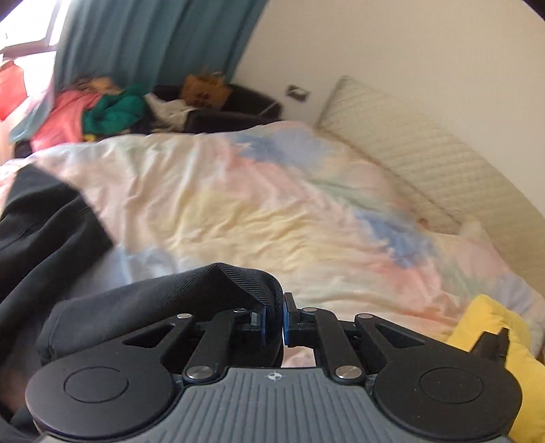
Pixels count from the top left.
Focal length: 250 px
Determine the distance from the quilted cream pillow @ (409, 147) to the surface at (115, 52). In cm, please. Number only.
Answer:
168.0
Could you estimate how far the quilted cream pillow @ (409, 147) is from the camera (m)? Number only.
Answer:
1.126
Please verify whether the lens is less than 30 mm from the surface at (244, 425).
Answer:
No.
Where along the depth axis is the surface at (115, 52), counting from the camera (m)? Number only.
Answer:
0.914
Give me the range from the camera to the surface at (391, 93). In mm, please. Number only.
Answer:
1199
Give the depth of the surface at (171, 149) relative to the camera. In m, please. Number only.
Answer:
0.571
